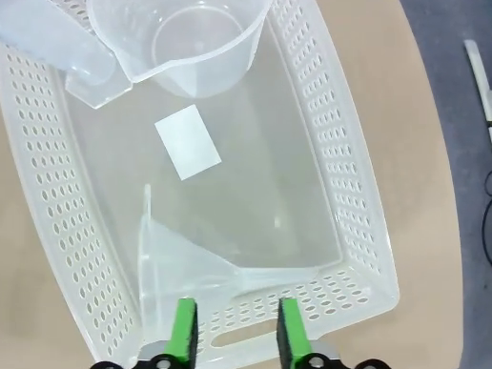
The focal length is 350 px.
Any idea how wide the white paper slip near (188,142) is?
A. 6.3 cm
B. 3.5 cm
B
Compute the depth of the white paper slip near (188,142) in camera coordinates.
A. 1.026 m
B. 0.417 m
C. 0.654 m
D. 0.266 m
D
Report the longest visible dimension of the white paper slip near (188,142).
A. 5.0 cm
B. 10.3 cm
A
